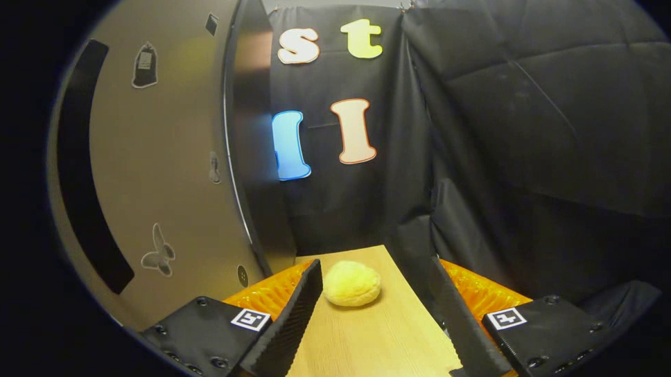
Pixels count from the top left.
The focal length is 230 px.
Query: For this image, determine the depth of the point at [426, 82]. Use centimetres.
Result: 90.9 centimetres.
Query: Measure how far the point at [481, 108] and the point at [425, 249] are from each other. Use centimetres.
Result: 82.0 centimetres.
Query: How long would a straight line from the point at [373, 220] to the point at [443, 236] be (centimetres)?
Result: 38.4 centimetres.
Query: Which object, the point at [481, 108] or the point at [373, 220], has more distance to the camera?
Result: The point at [373, 220].
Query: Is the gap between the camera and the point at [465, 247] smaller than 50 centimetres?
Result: No.
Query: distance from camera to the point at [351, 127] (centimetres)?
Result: 91.5 centimetres.
